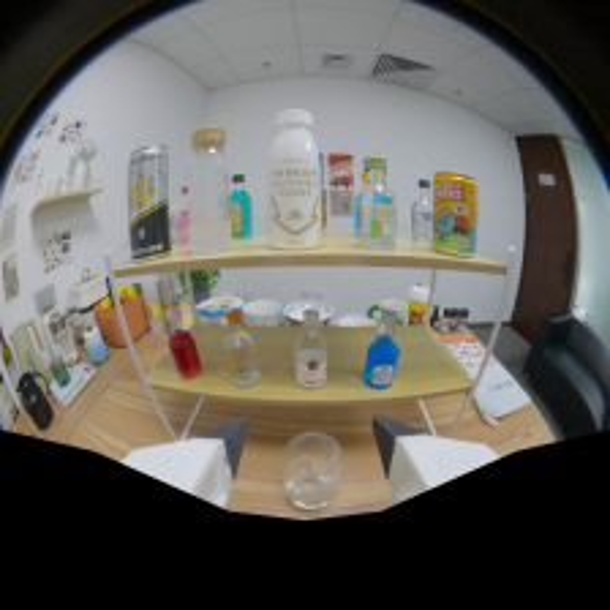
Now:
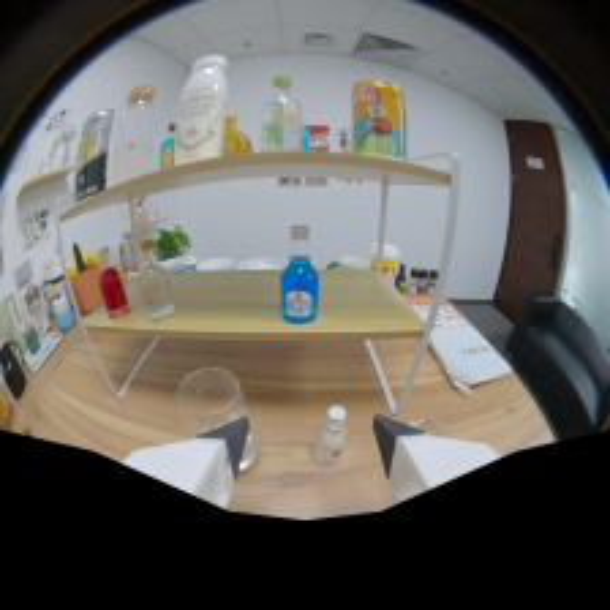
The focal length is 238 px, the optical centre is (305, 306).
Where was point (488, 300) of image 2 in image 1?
[506, 322]
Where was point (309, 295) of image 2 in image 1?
[392, 367]
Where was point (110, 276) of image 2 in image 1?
[183, 340]
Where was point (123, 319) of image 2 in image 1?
[197, 382]
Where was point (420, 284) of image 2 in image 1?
[452, 323]
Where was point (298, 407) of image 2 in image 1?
[360, 448]
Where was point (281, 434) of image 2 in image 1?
[349, 473]
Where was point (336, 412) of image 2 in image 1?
hidden
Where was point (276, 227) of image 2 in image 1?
hidden
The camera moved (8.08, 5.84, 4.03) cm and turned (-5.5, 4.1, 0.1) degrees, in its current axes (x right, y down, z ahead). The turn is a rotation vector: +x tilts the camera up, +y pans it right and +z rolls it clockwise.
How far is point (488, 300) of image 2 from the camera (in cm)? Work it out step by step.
Match in image 1: (506, 322)
Lens distortion: too large to triangulate
Depth ≈ 229.3 cm
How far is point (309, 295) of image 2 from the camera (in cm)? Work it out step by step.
Match in image 1: (392, 367)
Lens distortion: too large to triangulate
Depth ≈ 23.9 cm
